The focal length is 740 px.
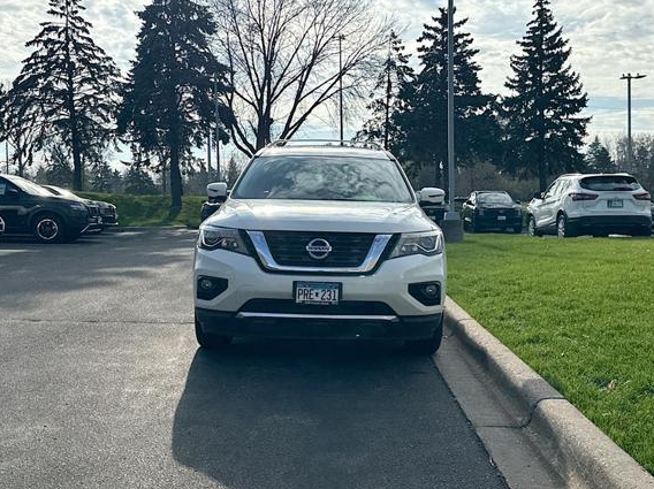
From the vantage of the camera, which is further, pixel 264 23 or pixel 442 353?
pixel 264 23

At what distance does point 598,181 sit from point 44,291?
41.2ft

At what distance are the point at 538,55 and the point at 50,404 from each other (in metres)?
49.5

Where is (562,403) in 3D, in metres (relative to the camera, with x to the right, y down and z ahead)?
(1.36, 0.92, 4.32)

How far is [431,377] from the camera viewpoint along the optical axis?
5.65 metres

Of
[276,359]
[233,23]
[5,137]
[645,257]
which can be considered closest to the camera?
[276,359]

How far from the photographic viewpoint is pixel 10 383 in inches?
206

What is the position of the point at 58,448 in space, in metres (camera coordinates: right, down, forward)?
(-1.45, 1.10, 3.99)

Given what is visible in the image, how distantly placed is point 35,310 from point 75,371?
2.97m

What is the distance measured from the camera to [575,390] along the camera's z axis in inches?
180

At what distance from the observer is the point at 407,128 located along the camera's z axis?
51.6 meters

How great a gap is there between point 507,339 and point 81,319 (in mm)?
4387

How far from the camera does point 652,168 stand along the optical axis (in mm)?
65353

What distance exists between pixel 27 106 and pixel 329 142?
4035 centimetres

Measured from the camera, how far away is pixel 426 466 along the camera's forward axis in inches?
151

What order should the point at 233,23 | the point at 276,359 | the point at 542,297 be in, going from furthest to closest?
1. the point at 233,23
2. the point at 542,297
3. the point at 276,359

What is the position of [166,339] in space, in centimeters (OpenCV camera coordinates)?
(-148, 88, 681)

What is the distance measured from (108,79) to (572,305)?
4283cm

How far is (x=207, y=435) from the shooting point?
4243 millimetres

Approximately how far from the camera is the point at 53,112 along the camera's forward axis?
44651 millimetres

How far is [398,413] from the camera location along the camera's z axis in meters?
4.75

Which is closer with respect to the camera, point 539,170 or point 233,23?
point 233,23

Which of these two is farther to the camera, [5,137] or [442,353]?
[5,137]
